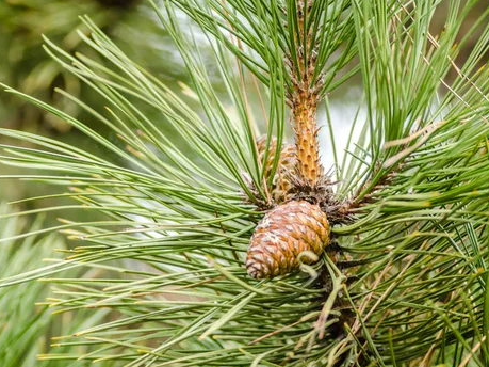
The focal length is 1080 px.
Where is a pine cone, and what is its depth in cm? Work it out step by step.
Position in the image: (286, 238)
Endpoints: (247, 270), (321, 210)
Size in pixels = sqrt((321 - 247)^2 + (270 - 210)^2) = 95 px
Physical size: about 5.0 cm
Depth = focal length * physical size / size in pixels = 1080 * 5.0 / 95 = 56.8 cm
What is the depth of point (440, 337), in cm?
61.9
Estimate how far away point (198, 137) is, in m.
0.66
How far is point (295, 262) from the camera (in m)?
0.57
